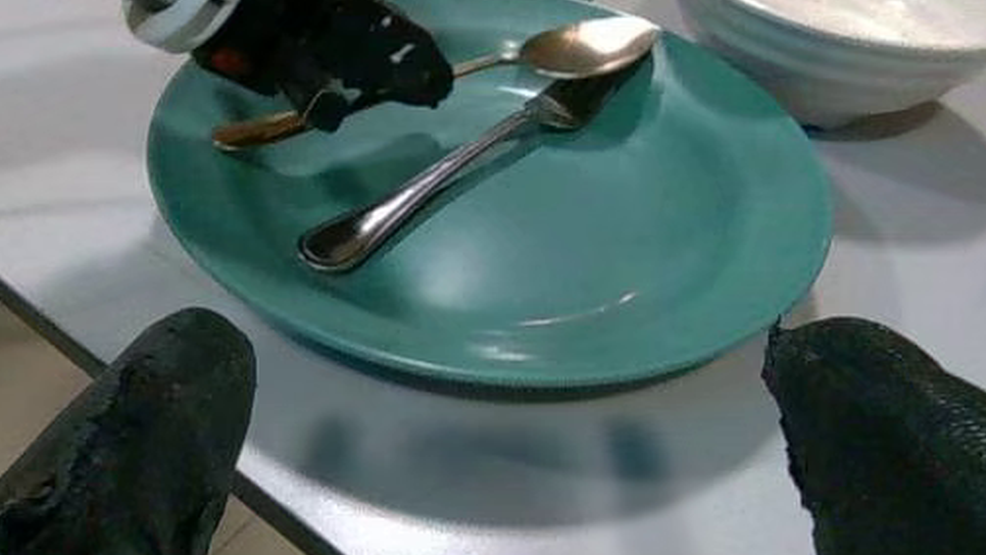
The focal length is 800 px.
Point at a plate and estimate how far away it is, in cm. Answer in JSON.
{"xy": [620, 261], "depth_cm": 26.7}
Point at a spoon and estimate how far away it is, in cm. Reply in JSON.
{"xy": [561, 48], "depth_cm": 32.8}
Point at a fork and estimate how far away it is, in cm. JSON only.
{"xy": [434, 185], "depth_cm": 27.5}
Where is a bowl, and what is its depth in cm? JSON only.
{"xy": [855, 2], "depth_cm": 38.3}
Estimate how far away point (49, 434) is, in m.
0.069
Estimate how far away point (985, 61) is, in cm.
29.6
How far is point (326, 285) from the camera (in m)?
0.246
